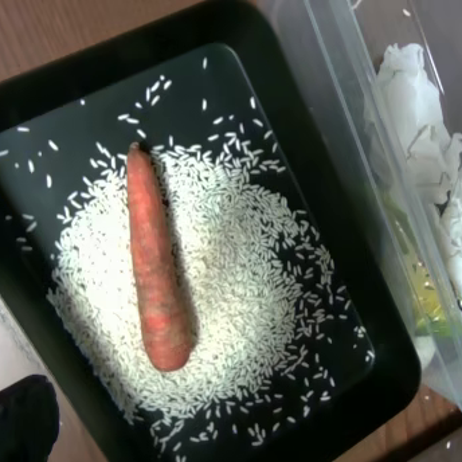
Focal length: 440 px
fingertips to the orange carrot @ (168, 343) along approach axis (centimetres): 13
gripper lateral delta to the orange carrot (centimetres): left 5
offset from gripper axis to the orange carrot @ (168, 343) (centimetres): left 5 and down 9
